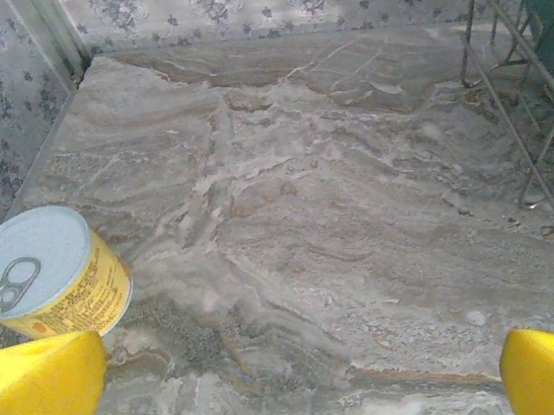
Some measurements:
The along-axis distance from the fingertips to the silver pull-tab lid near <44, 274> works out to 12 cm.
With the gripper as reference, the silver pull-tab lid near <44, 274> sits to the left.
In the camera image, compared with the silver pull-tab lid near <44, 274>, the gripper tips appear lower.
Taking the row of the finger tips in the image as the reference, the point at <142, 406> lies below it.
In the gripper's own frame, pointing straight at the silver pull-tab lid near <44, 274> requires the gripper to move down.
